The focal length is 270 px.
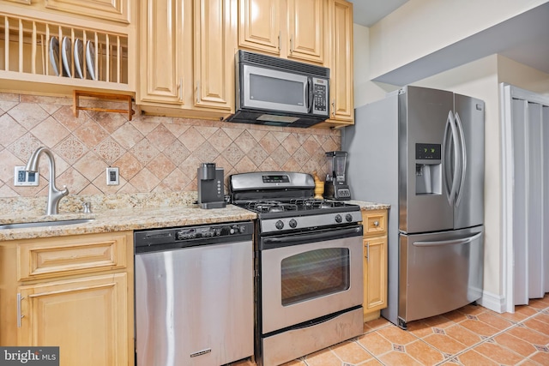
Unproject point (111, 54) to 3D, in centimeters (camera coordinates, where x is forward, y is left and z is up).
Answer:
(184, 113, 89)

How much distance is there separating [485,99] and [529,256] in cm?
152

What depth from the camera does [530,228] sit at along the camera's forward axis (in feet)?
8.14

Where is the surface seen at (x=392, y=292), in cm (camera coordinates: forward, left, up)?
(207, -92, -86)

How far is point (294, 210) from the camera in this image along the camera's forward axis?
1705mm

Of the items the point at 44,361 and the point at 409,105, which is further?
the point at 409,105

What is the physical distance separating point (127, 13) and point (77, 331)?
1.78m

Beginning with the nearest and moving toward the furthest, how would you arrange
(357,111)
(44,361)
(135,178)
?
(44,361) → (135,178) → (357,111)

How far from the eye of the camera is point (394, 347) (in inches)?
70.7

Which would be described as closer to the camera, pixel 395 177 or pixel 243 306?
pixel 243 306

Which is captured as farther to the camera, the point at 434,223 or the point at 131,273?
the point at 434,223

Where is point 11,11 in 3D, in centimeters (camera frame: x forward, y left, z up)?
(141, 139, 91)

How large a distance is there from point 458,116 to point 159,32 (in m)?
2.29

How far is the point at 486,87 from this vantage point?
92.3 inches

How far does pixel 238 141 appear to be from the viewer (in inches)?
88.9

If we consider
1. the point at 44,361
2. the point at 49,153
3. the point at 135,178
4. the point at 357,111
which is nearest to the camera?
the point at 44,361

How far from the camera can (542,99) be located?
2.51m

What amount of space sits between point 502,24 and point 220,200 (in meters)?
2.32

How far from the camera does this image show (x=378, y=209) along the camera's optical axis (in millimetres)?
2062

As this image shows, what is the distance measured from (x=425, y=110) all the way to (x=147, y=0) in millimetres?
2048

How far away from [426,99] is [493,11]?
702 mm

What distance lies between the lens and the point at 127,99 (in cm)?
181

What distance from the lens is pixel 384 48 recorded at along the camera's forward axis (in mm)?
2711
